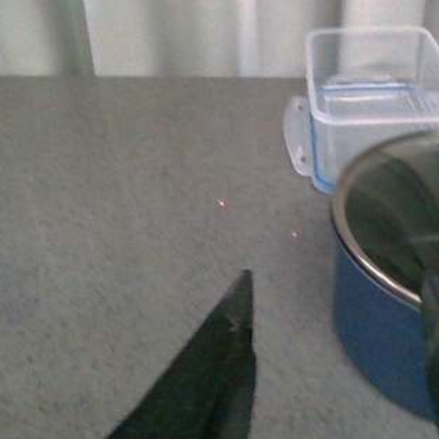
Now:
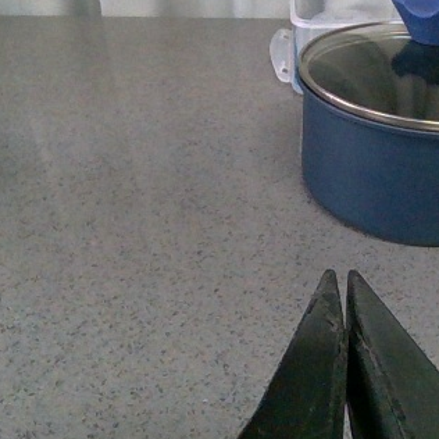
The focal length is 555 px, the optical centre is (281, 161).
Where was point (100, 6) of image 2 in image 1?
[93, 65]
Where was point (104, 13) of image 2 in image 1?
[98, 72]
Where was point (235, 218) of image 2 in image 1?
[258, 390]
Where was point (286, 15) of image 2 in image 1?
[300, 79]
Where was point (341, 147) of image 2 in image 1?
[390, 329]
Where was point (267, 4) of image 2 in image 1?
[276, 60]
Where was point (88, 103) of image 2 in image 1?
[80, 205]
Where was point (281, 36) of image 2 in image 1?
[294, 107]
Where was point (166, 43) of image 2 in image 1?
[166, 114]
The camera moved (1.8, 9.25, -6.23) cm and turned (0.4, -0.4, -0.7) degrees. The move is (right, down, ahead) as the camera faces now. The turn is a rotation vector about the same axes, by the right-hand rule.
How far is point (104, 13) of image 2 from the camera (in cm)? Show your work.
Match in image 1: (98, 72)
Lens distortion: small
Corrected for the turn = (98, 72) rotated by (-0.4, 0.4, 0.7) degrees = (104, 74)
Parallax in y = 74 - 13 = 61 px
Pixels from centre = 74 - 161 = -87 px
Depth = (focal length · move down - pixels from centre · move ahead) / parallax = (555 · 9.25 - (-87) · (-6.23)) / 61 = (5133.75 - 542.01) / 61 = 4591.74 / 61 = 75.3 cm
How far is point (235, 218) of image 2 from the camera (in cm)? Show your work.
Match in image 1: (258, 390)
Lens distortion: small
Corrected for the turn = (258, 390) rotated by (-0.4, 0.4, 0.7) degrees = (259, 394)
Parallax in y = 394 - 218 = 176 px
Pixels from centre = 394 - 161 = 233 px
Depth = (focal length · move down - pixels from centre · move ahead) / parallax = (555 · 9.25 - 233 · (-6.23)) / 176 = (5133.75 - (-1451.59)) / 176 = 6585.34 / 176 = 37.4 cm
